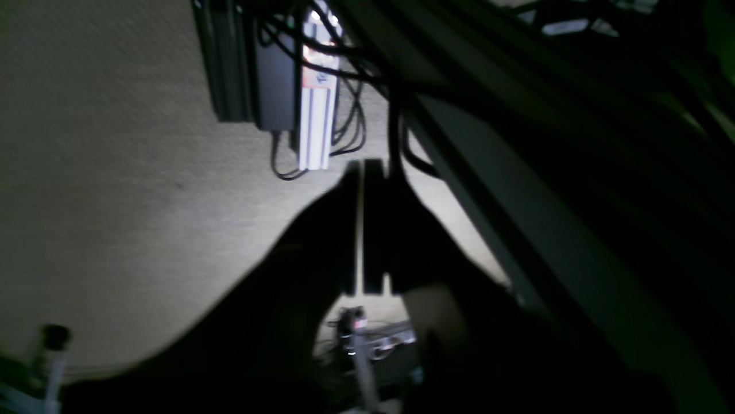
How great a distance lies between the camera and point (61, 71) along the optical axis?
0.461 metres

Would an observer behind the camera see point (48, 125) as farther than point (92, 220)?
No

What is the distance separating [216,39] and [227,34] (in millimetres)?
19

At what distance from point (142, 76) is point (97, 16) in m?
0.091

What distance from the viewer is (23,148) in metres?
0.521

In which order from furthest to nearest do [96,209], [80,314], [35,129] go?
[80,314] > [96,209] > [35,129]

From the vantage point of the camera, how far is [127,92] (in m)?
0.509

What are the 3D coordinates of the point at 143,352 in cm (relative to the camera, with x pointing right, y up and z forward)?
(-84.6, -52.2, 113.7)

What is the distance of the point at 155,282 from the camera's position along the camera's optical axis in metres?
0.874

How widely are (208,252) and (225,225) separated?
0.120 metres

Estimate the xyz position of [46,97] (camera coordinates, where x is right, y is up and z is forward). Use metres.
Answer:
(-0.514, 0.177, 0.480)

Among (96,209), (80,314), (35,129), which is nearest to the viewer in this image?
(35,129)

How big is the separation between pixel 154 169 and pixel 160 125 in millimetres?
109

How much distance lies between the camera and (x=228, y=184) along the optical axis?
2.312ft

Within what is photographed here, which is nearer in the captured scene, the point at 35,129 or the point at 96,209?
the point at 35,129

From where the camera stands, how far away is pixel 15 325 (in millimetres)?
833

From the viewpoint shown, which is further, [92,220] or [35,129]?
[92,220]

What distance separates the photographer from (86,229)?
67.7 centimetres

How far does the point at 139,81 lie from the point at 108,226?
372mm

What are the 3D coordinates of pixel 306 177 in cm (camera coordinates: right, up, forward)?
(-16.4, 7.9, 76.0)

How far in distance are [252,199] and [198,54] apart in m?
0.345

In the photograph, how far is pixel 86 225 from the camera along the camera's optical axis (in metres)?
0.669

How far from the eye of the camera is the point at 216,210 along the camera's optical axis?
2.464ft
